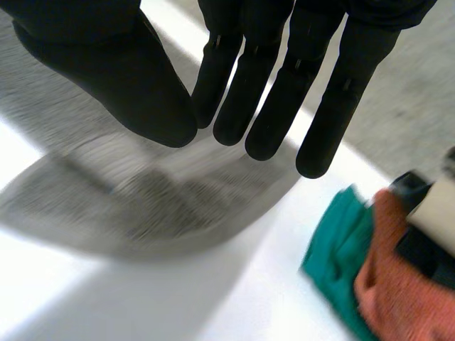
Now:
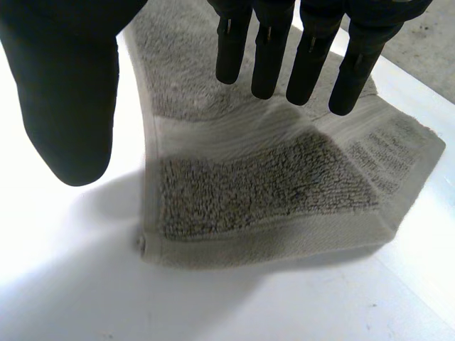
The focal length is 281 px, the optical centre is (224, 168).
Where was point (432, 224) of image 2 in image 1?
[257, 292]
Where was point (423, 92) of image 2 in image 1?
[306, 123]
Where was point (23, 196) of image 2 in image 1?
out of view
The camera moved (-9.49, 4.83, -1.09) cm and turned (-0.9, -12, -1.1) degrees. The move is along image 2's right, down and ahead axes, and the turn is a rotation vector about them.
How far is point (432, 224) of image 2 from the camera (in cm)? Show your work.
In image 1: (257, 292)
Lens distortion: small
With the camera's turn undone = (257, 292) rotated by (0.9, 12, 1.1) degrees = (316, 294)
Disparity in x = 316 − 432 = -116 px
Pixels from centre = 316 − 224 = 92 px
Depth = (focal length × move right − pixels from centre × move ahead) ÷ disparity = (281 × (-9.49) − 92 × (-1.09)) ÷ (-116) = (-2666.69 − (-100.28)) ÷ (-116) = -2566.41 ÷ (-116) = 22.1 cm
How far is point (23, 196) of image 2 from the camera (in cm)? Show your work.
In image 1: out of view, so can't triangulate
Depth ≈ 12.4 cm
